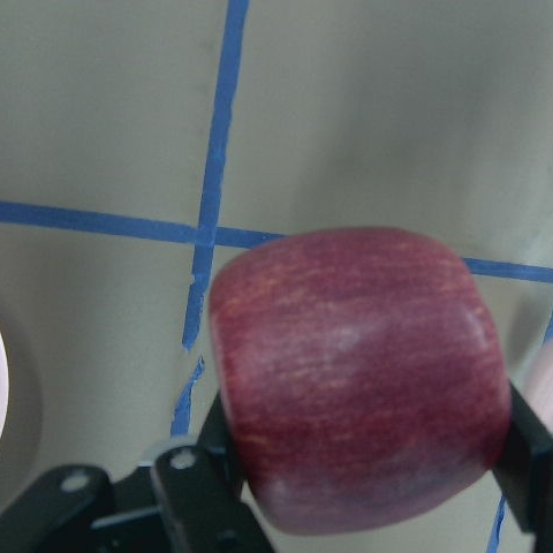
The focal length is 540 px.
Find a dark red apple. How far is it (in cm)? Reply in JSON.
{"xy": [364, 385], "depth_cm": 11.5}
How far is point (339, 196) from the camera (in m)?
0.297
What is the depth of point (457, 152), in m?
0.315
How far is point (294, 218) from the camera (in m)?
0.292
